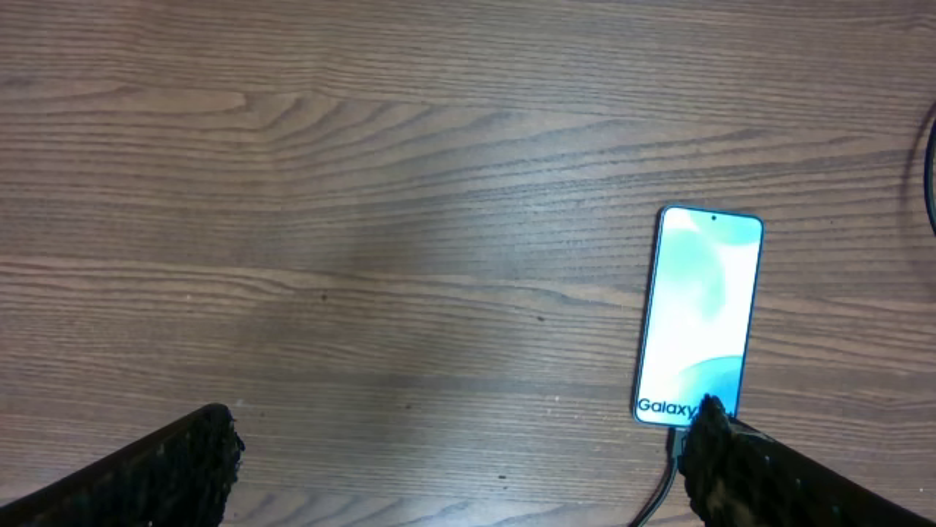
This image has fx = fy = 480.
The phone at x=710, y=240: how wide? Give it in inches. Format: JSON

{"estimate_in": 3.0}

The phone at x=710, y=240, length end to end? Give it in inches. Format: JSON

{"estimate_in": 6.2}

